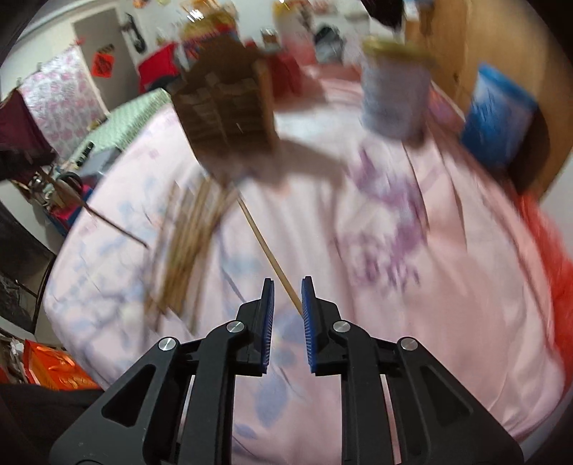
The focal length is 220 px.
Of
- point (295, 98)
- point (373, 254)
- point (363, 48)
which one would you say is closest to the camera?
point (373, 254)

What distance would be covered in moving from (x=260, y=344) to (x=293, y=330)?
12.8 cm

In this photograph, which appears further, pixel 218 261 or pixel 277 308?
pixel 218 261

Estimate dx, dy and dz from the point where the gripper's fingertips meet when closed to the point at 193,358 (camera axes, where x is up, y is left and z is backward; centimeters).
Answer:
(-1.1, 3.5, 6.4)

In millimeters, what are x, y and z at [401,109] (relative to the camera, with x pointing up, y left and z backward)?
(188, -180, -275)

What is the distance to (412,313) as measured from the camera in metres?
0.171

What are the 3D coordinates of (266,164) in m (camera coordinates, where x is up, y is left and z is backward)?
(0.097, 0.031, -0.322)

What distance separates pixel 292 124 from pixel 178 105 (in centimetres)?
21.0

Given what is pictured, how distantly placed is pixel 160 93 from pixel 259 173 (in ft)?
6.304

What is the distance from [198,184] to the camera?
12.40 inches

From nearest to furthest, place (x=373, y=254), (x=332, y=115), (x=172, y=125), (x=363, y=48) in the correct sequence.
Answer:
1. (x=373, y=254)
2. (x=363, y=48)
3. (x=332, y=115)
4. (x=172, y=125)

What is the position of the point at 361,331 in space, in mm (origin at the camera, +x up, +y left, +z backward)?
(-38, -27, -72)

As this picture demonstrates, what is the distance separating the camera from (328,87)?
0.427 m

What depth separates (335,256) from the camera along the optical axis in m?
0.224

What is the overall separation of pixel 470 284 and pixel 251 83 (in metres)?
0.344

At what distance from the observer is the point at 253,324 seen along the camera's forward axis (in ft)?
0.267

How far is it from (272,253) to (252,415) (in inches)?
6.60

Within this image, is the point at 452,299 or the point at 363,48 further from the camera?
the point at 363,48

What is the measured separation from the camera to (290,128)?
1.228ft

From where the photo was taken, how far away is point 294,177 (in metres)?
0.297

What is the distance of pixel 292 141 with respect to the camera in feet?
1.144

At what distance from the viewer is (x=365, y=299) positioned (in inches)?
7.67

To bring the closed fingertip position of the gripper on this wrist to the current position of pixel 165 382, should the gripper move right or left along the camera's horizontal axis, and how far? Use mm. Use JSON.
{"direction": "left", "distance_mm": 38}

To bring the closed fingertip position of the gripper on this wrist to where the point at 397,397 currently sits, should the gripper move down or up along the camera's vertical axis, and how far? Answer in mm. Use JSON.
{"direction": "down", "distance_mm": 18}

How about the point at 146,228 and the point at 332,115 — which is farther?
the point at 332,115

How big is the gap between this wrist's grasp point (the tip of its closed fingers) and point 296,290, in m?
0.083

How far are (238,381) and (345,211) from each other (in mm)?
217
